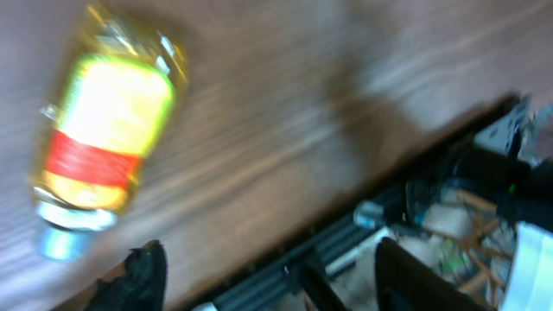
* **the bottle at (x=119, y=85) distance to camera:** 0.170 m.
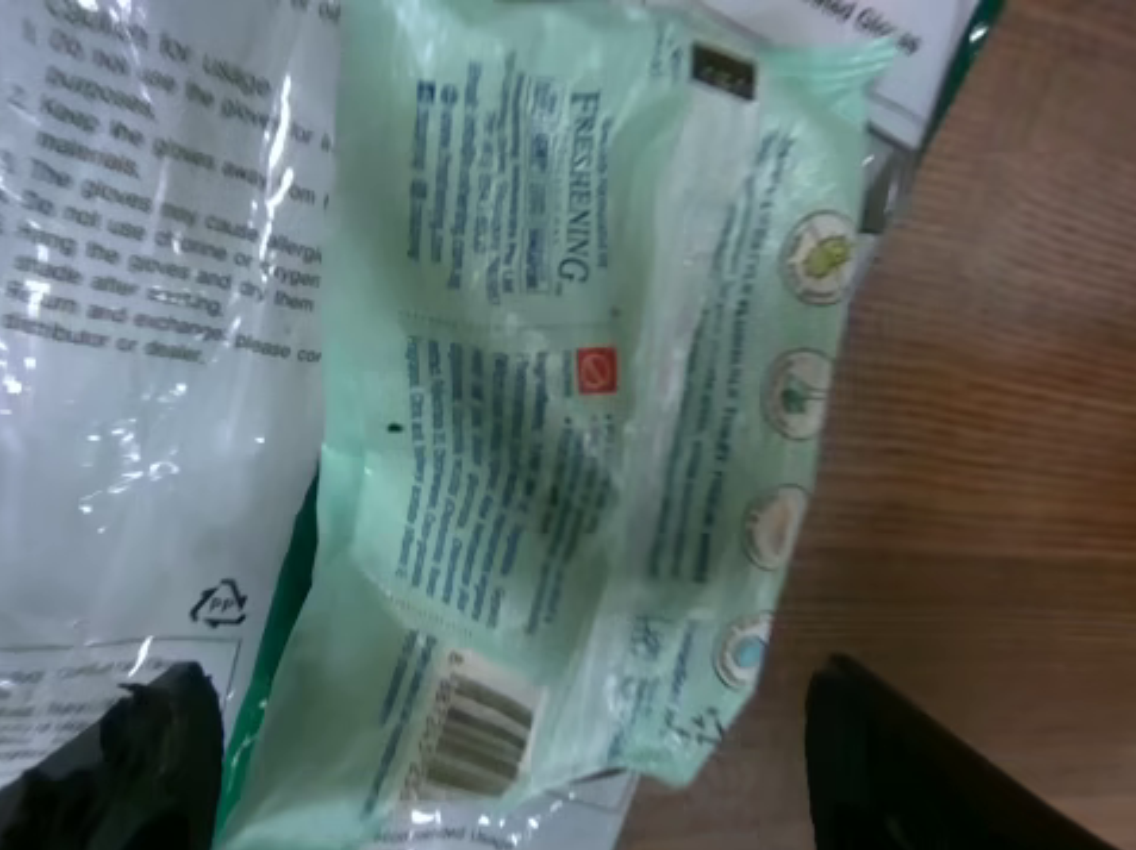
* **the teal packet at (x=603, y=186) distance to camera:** 0.087 m.
